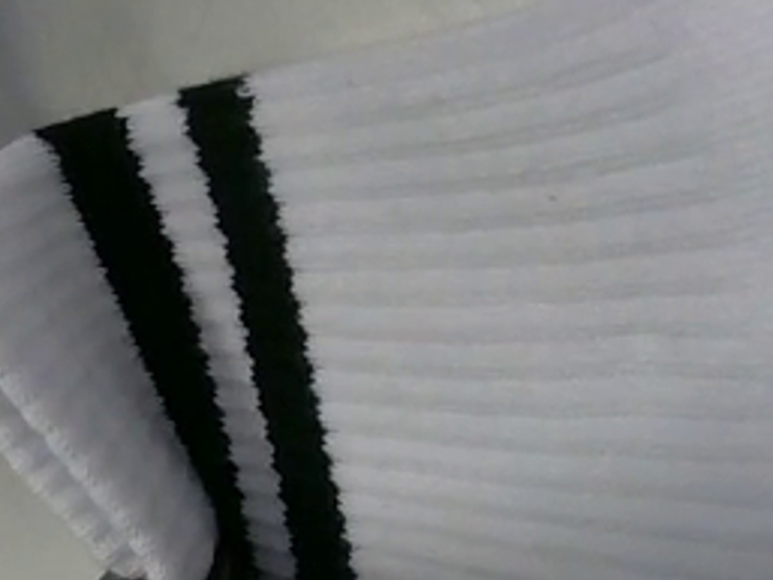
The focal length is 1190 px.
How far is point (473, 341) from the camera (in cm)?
10.8
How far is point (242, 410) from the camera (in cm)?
13.2
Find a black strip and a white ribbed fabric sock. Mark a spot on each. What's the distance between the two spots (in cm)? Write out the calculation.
Black strip: at (91, 148), depth ~ 13.0 cm
White ribbed fabric sock: at (654, 353), depth ~ 9.7 cm
Difference in the image plane ~ 5.6 cm
Depth difference = 13.0 - 9.7 = 3.3 cm
Distance = sqrt(difference in the image plane**2 + depth difference**2) = sqrt(5.6**2 + 3.3**2) = 6.5 cm
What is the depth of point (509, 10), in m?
0.098
